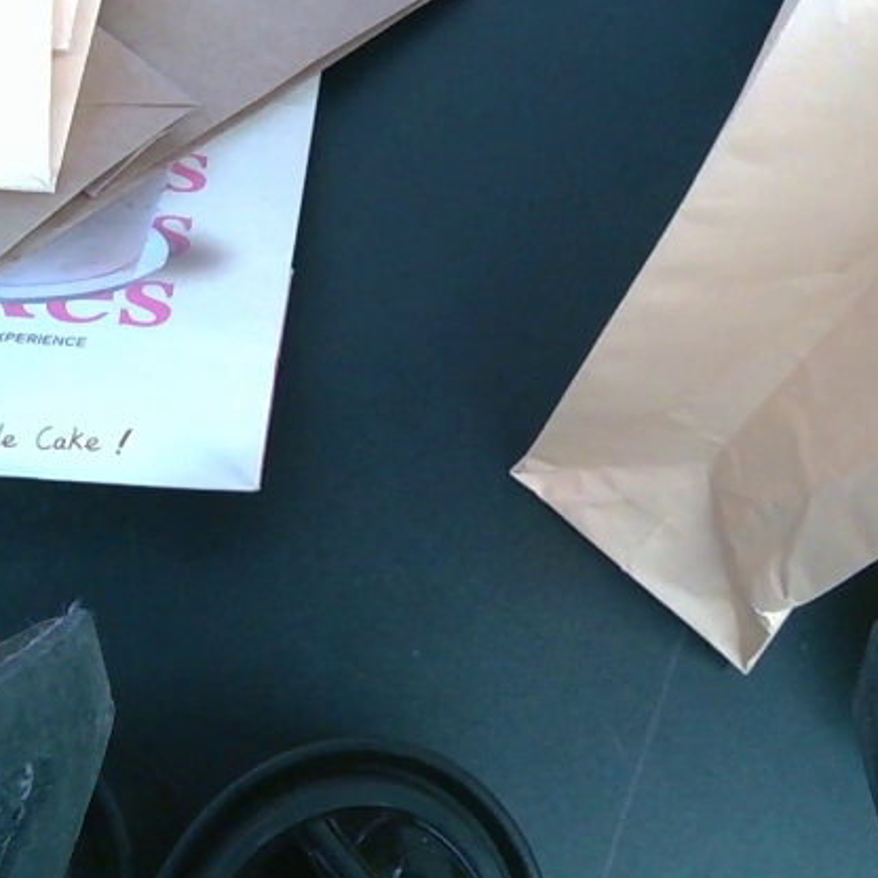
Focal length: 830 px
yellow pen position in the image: can't see any yellow pen
round black lid position in the image: (x=340, y=830)
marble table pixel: not in frame
